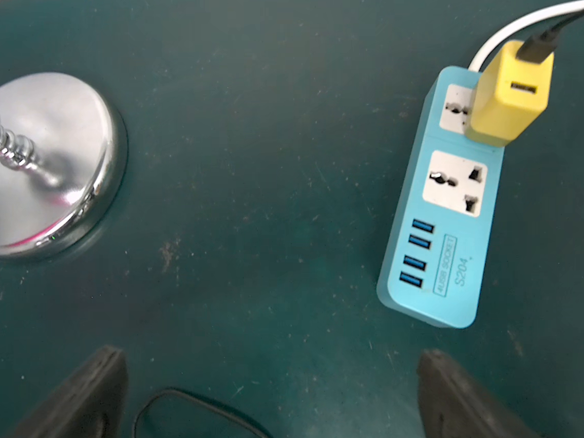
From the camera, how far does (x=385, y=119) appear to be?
0.26 m

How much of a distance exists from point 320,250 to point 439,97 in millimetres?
128

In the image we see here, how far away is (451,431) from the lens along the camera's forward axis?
0.09 metres

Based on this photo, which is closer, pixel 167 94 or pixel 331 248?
pixel 331 248

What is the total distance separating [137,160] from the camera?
0.861 ft

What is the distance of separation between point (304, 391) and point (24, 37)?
1.235 ft

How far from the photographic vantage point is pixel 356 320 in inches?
9.06

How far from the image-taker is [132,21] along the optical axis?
0.976 ft

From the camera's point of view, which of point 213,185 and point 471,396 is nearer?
point 471,396

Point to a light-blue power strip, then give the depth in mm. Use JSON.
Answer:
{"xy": [443, 218], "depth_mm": 217}

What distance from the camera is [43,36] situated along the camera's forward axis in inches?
11.76

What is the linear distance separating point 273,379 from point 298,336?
0.092 ft

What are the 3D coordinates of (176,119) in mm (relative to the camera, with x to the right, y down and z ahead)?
(-94, -76, 269)

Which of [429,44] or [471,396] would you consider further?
[429,44]

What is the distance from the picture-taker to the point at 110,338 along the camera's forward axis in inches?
9.19

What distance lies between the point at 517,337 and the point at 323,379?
0.388ft

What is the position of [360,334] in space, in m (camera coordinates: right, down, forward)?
(0.042, 0.066, 0.228)

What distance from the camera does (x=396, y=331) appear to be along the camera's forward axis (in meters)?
0.23
